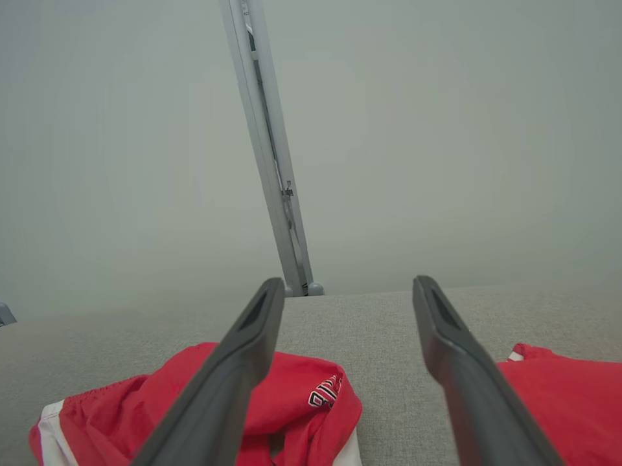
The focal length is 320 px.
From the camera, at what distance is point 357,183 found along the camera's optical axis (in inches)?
26.80

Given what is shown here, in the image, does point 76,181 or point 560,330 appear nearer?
point 560,330

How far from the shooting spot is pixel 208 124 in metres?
0.693

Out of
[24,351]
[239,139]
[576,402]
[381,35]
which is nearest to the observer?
[576,402]

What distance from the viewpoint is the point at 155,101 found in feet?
2.287

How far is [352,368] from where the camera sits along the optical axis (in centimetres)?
32.4

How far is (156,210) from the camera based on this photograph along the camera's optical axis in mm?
799

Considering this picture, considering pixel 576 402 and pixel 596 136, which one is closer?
pixel 576 402

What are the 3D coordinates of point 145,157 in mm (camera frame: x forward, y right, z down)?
(751, -369, -169)

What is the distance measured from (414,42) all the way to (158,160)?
59.0 centimetres

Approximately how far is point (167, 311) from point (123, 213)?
0.409 metres

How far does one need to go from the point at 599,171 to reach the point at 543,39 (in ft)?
0.885

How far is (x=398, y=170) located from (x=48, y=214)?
883mm

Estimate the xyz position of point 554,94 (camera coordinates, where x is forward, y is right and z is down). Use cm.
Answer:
(52.6, 43.9, -25.1)

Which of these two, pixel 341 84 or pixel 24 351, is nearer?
pixel 24 351

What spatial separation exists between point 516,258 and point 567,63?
38.7 centimetres

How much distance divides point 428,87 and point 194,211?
0.576m

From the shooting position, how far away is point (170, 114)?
70.2cm

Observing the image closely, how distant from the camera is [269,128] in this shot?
68.4 centimetres

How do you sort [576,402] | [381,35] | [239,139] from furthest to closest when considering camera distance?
[239,139], [381,35], [576,402]

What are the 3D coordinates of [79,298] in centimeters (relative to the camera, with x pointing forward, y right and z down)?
(96.5, -65.9, 18.8)

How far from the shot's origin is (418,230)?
0.688m

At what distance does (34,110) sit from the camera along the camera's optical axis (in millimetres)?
762
